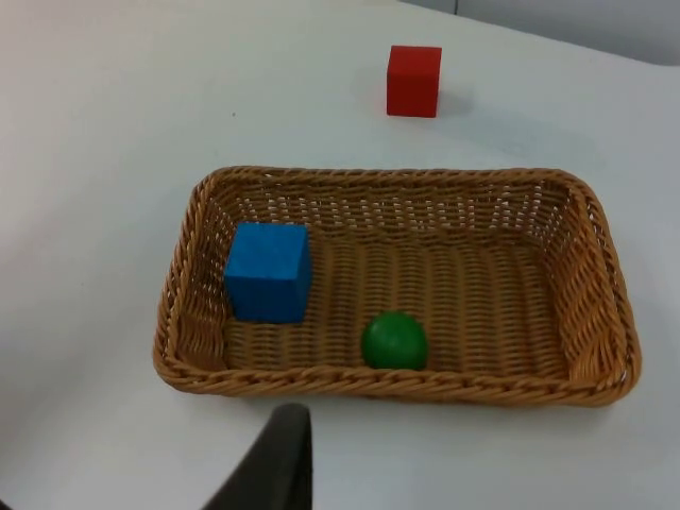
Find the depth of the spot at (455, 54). 71.7 centimetres, roughly.
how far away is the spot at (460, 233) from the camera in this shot That's 51.0 centimetres.
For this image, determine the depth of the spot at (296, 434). The spot at (296, 434) sits about 10.3 centimetres away.
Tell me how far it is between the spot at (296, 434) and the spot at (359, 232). Straight line: 41.7 centimetres.
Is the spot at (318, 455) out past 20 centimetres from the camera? yes
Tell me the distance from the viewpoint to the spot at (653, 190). The spot at (653, 190) sits about 56.2 centimetres away.
